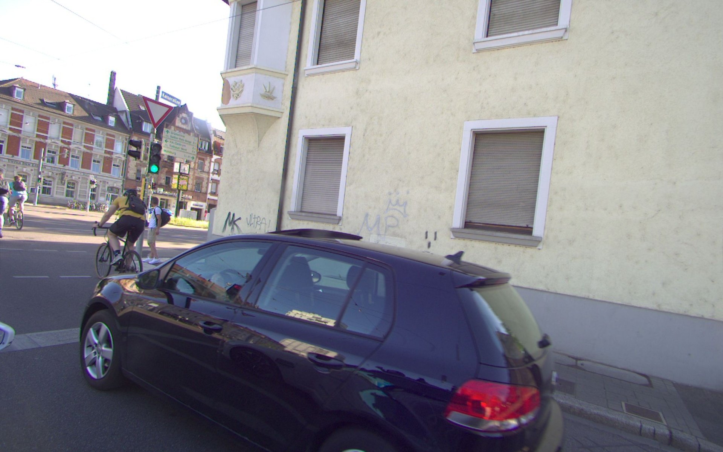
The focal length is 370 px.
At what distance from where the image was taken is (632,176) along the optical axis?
5502 mm

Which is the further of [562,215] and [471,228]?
[471,228]

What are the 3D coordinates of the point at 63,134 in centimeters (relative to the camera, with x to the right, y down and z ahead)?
(-3866, -1259, 4788)

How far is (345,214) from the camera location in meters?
8.09

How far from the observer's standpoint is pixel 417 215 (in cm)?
723

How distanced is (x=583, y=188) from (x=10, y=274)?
9.93 m

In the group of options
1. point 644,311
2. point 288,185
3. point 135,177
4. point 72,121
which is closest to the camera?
point 644,311

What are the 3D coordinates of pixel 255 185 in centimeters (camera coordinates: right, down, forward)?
(-279, -127, 962)

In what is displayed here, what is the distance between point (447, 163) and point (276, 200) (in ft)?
14.3

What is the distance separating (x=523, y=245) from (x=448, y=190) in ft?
5.36

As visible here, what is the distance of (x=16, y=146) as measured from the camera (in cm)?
4410

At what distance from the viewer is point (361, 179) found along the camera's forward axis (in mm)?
7939

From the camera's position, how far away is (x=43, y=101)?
154 ft

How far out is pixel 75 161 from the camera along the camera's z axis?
163ft

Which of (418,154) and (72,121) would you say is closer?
(418,154)

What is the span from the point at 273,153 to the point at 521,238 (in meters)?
6.16

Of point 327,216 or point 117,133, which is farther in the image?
point 117,133

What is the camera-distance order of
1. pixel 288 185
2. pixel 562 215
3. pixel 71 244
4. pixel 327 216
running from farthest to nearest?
1. pixel 71 244
2. pixel 288 185
3. pixel 327 216
4. pixel 562 215

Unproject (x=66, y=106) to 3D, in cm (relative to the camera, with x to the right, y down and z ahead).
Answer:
(-3833, -1613, 4804)

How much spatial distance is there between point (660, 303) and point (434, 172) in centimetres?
397

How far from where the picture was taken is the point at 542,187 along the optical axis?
6.10 metres

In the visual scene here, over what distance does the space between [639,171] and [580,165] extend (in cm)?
77

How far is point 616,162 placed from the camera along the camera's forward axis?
5623mm
